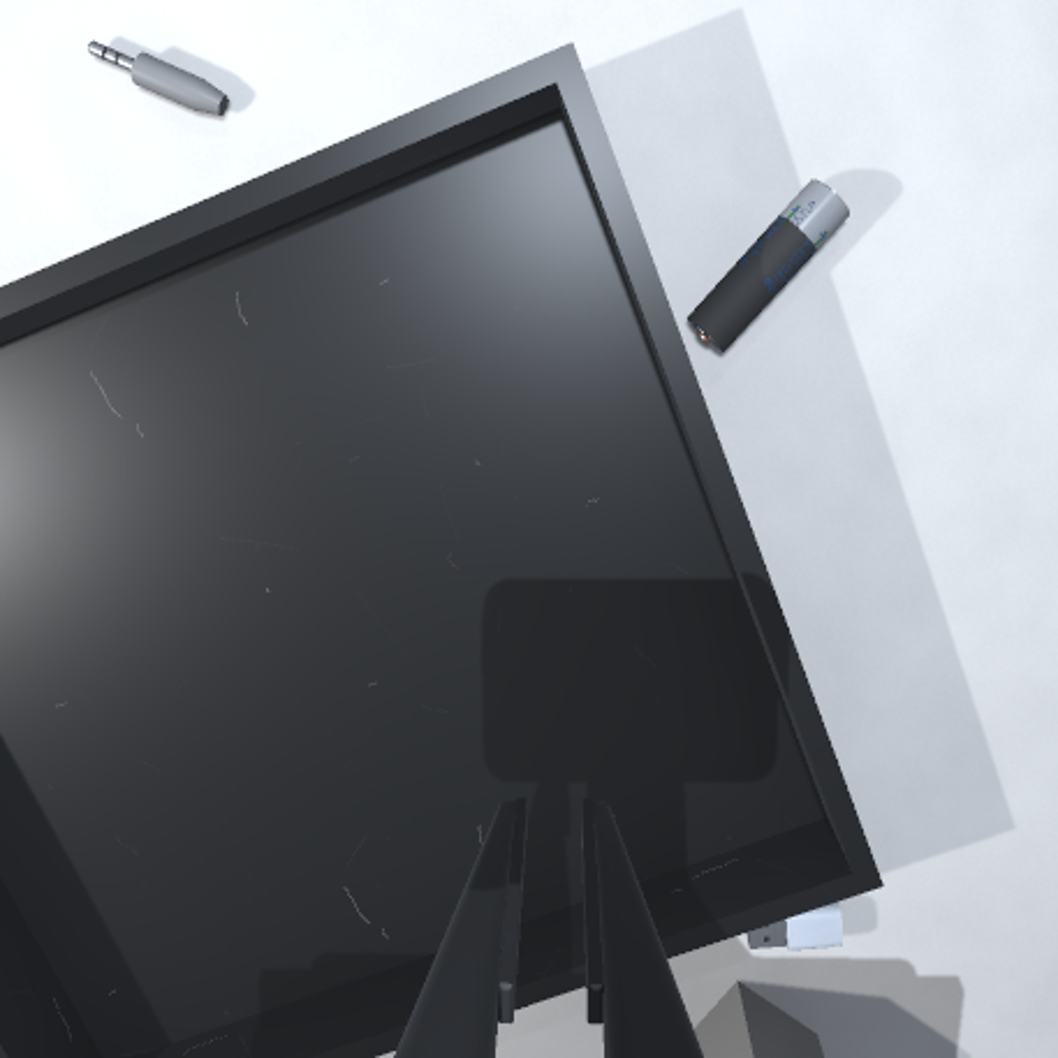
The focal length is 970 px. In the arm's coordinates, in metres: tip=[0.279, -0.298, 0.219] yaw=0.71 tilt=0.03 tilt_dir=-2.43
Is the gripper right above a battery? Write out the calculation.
Battery: at (769, 265)
Spot straight below the gripper: (575, 541)
Offset right in the picture ≈ 0.051 m
Offset up in the picture ≈ 0.080 m
Picture right, in the arm's axes = (cos(yaw), sin(yaw)) = (cos(0.71), sin(0.71)) = (0.758, 0.652)
Picture up, in the arm's axes = (-sin(yaw), cos(yaw)) = (-0.652, 0.758)
Move = offset right × picture right + offset up × picture up = 0.051 × (0.758, 0.652) + 0.080 × (-0.652, 0.758) = (-0.014, 0.094) m
New position = tip + move = (0.279, -0.298) + (-0.014, 0.094) = (0.265, -0.204) m
Length of the move = √((-0.014)² + 0.094²) = 0.095 m
Lined up (within 0.02 m)? 0.095 ≥ 0.02, so no
